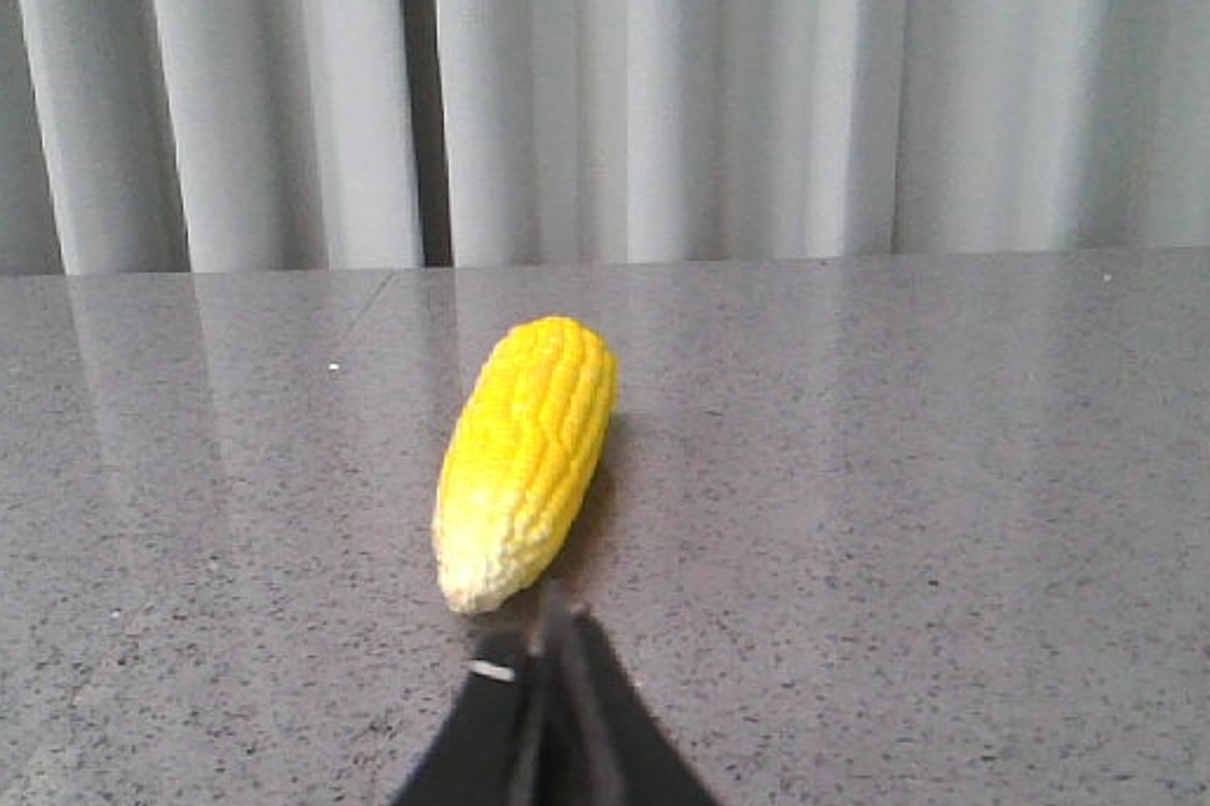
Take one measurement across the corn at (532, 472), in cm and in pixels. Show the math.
Actual size ≈ 4.8 cm
Edge pixels: (449, 439), (588, 495)
Size in pixels = sqrt((588 - 449)^2 + (495 - 439)^2) = 150 px
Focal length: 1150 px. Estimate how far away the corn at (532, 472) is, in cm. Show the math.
Distance from the camera = focal length * actual size / size in pixels = 1150 * 4.8 / 150 = 36.8 cm
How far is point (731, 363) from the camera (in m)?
0.547
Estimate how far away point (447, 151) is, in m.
0.756
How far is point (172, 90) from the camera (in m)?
0.745
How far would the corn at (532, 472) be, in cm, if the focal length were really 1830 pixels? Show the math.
Distance from the camera = focal length * actual size / size in pixels = 1830 * 4.8 / 150 = 58.6 cm
